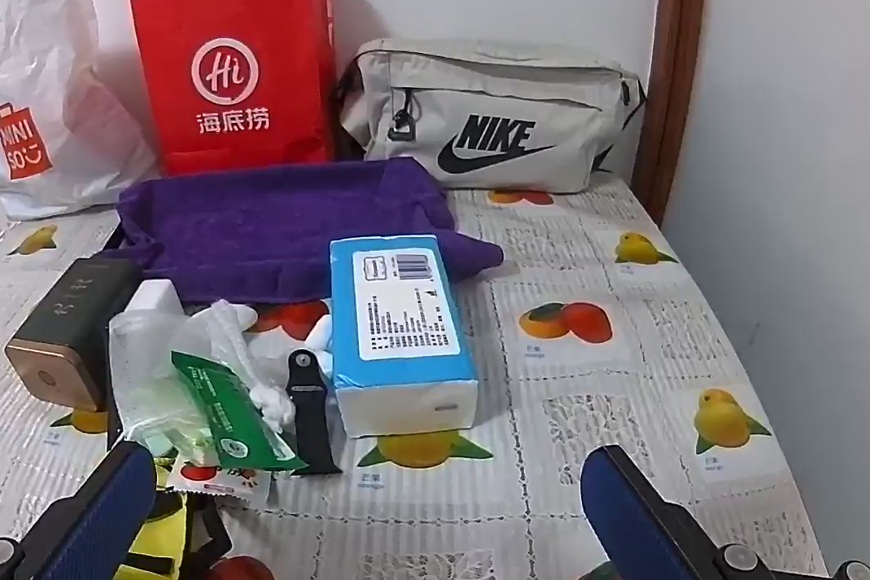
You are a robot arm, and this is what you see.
- Does a 5.2 cm opening suffice to grasp the blue tissue pack across its width? (yes/no)
- No.
- What is the true 3D distance from the purple towel at x=252, y=235 to the blue tissue pack at x=401, y=364?
- Roughly 28.6 cm.
- Quick one: depth of the purple towel at x=252, y=235?
- Roughly 52.9 cm.
